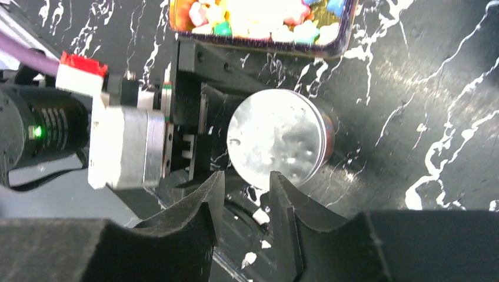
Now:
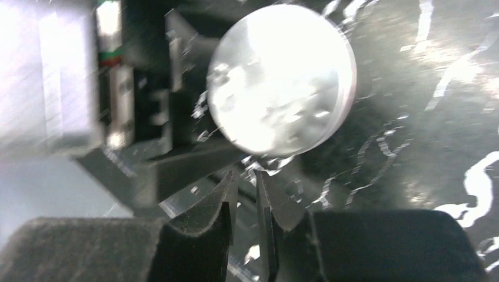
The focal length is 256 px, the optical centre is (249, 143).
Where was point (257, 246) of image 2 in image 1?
[252, 253]
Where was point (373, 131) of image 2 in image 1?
[339, 160]
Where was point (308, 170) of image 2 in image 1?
hidden
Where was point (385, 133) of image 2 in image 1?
[348, 161]
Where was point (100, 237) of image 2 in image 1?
on the gripper
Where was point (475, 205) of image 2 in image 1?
hidden
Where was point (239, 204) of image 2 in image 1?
[237, 216]
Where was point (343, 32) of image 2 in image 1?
[315, 87]
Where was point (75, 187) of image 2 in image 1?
[98, 201]
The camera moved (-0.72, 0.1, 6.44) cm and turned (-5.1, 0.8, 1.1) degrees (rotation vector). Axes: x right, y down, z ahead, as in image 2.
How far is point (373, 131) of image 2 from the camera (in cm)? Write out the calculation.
Match in image 1: (339, 160)
Lens distortion: small
Without the rotation = (339, 160) rotated by (5.1, -0.8, -1.1) degrees = (335, 135)
Disparity in x = 335 − 373 = -38 px
Pixels from centre = 335 − 249 = 86 px
Depth = (focal length × move right − pixels from centre × move ahead) ÷ disparity = (256 × (-0.72) − 86 × 6.44) ÷ (-38) = (-184.32 − 553.84) ÷ (-38) = -738.16 ÷ (-38) = 19.4 cm
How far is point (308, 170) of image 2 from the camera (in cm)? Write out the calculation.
Match in image 1: hidden, so can't triangulate
Depth by eye ≈ 21.5 cm
